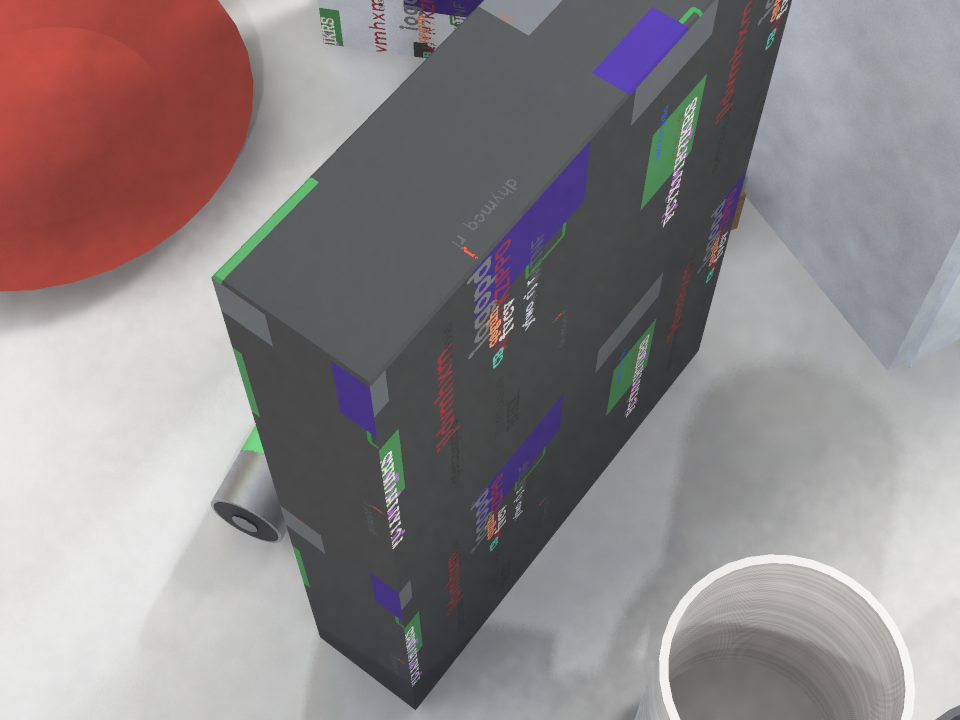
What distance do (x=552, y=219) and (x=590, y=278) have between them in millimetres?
66

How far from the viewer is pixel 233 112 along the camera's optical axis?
28.27 inches

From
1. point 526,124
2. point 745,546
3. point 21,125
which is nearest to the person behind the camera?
point 526,124

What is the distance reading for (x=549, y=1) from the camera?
0.405 m

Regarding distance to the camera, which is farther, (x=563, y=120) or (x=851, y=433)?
(x=851, y=433)

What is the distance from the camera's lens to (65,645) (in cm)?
61.3

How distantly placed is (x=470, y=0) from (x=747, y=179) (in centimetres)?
15.4

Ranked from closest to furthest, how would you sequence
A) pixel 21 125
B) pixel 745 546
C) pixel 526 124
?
1. pixel 526 124
2. pixel 745 546
3. pixel 21 125

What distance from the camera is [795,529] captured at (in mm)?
636

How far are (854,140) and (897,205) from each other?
0.031m

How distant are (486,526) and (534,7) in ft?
0.638

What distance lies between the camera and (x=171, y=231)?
2.245 feet

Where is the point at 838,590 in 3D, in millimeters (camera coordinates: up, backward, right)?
(-78, -512, 121)

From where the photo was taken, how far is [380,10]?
0.728 meters

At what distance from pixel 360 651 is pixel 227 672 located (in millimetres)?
62

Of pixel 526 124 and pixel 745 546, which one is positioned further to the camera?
pixel 745 546

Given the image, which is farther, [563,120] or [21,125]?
[21,125]

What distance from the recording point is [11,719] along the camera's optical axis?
1.964ft

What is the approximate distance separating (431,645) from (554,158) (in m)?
0.238

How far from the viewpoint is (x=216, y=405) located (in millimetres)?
664

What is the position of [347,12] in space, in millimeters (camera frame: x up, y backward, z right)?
(168, -734, -64)

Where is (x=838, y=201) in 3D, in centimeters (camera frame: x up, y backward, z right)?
(6.7, -64.1, 15.2)

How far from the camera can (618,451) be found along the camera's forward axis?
651 mm
